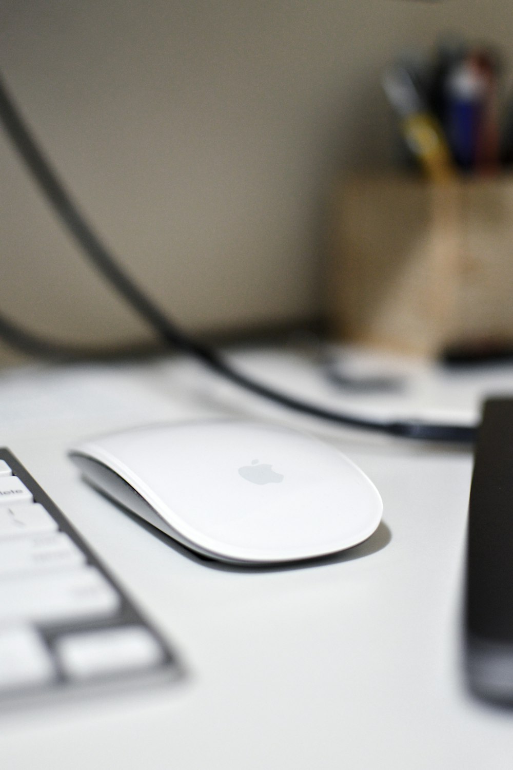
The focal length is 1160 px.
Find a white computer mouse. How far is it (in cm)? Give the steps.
Pixel: (236, 487)
Edge pixels: (70, 455), (379, 515)
Size in the image = √((379 - 70)² + (515 - 455)²) = 315 px
Actual size ≈ 8.5 cm
Distance from the camera = focal length · actual size / size in the image = 1160 · 8.5 / 315 = 31.3 cm
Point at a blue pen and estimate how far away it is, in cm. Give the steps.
Pixel: (465, 112)
Edge pixels: (463, 169), (466, 58)
Size in the image = √((466 - 463)² + (169 - 58)²) = 111 px
Actual size ≈ 5.4 cm
Distance from the camera = focal length · actual size / size in the image = 1160 · 5.4 / 111 = 56.4 cm
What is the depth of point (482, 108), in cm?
57.0
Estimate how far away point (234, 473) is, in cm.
32.2
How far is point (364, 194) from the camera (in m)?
0.607
